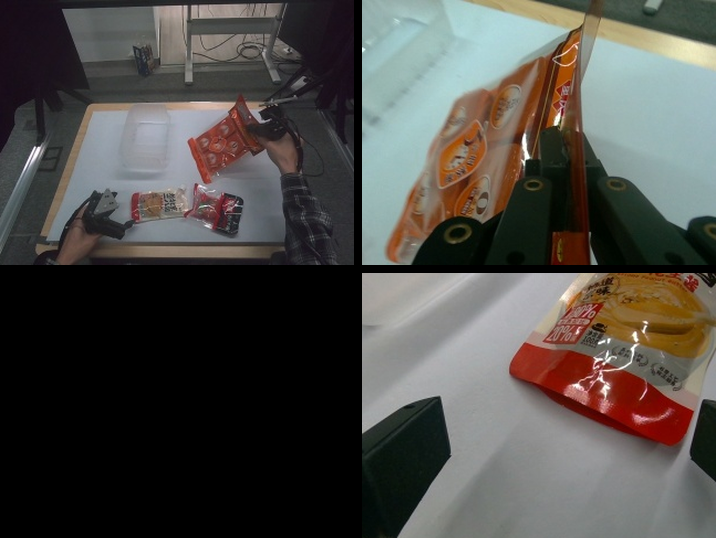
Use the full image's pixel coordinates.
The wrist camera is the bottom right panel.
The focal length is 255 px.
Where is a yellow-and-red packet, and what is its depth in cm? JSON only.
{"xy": [632, 349], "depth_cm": 11.4}
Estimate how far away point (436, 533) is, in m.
0.106
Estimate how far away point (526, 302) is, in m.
0.161
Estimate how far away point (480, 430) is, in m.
0.125
